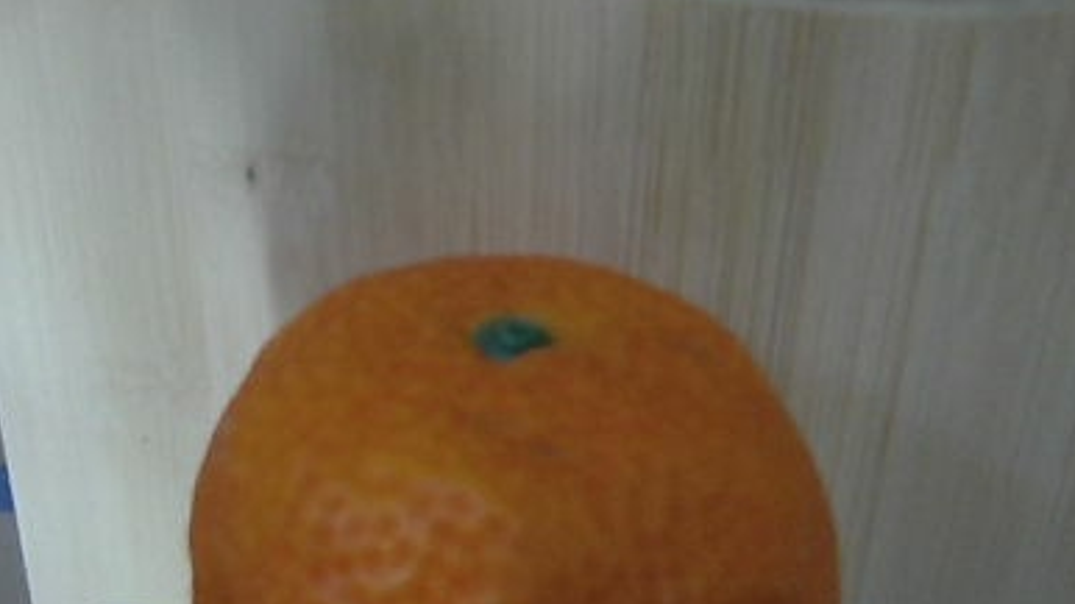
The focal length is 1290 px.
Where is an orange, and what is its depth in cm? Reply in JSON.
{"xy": [513, 566], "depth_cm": 11.2}
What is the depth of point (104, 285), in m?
0.19
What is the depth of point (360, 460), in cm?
11.9
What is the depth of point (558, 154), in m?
0.16
